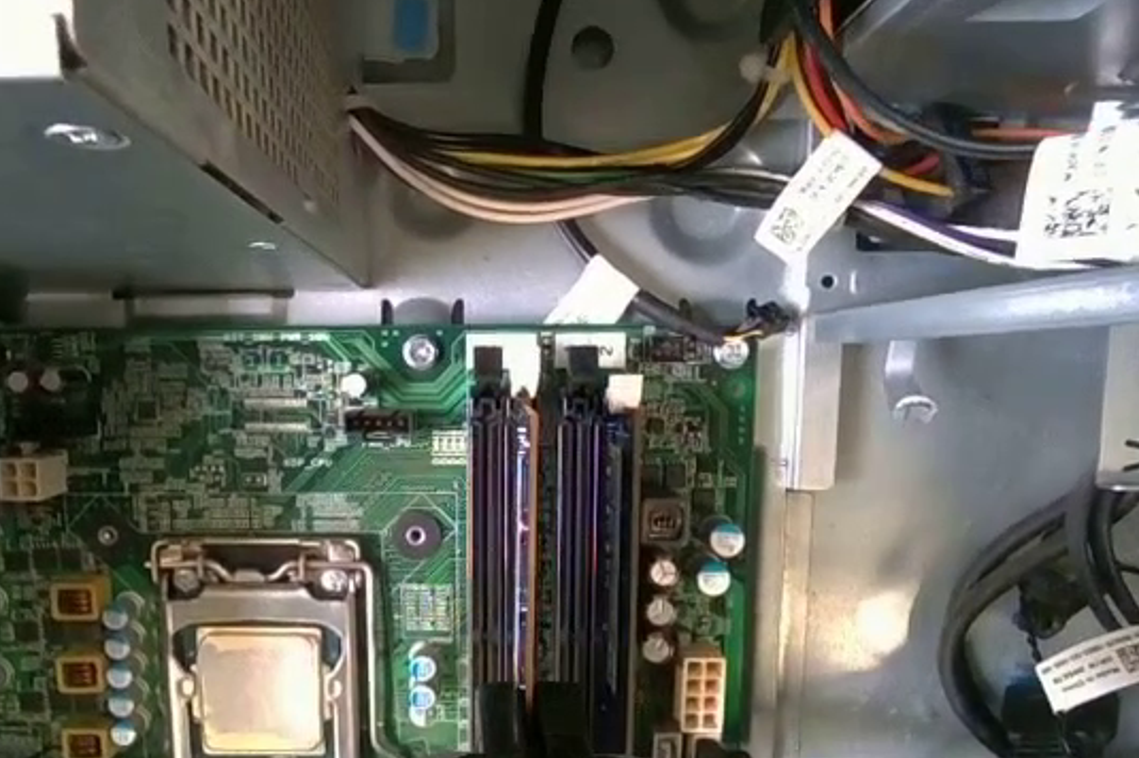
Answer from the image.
If the square metal processor socket slid sideways at a constant speed, which way, left or right, would get it out of the photo later? Answer: right
If the square metal processor socket were pushed directly toward the centre of the photo, which way would it move in the image, left or right? Answer: right
